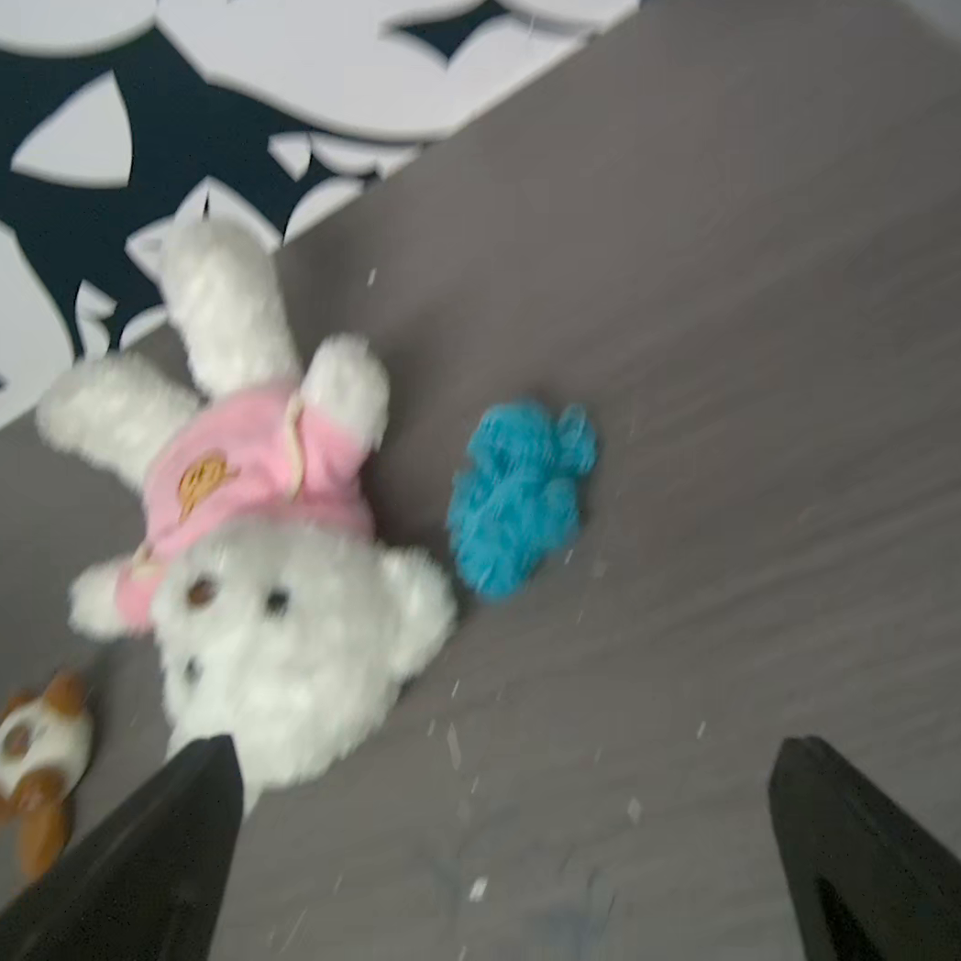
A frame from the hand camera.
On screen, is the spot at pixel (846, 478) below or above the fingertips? Above.
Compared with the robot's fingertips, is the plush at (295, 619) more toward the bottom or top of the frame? Top.
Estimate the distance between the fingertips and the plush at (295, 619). 218 mm.
